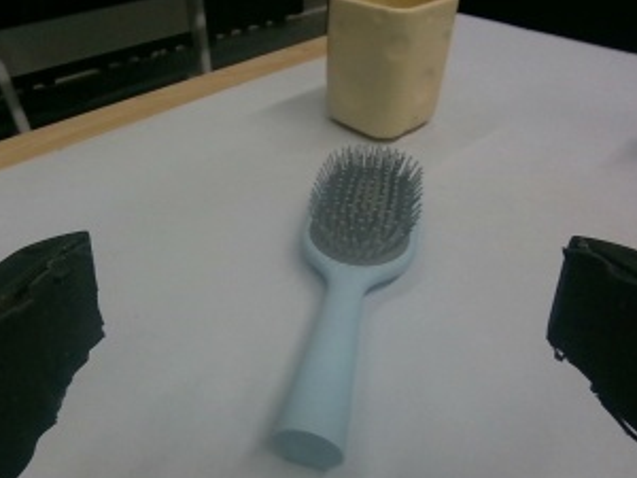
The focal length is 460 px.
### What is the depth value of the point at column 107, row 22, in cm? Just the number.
161.1

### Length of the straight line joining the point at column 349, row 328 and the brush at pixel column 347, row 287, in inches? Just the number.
1.1

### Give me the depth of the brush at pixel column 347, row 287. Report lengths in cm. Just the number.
25.3

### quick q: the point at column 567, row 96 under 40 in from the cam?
yes

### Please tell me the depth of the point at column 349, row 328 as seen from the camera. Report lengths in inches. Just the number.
9.1

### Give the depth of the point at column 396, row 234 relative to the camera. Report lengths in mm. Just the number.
281

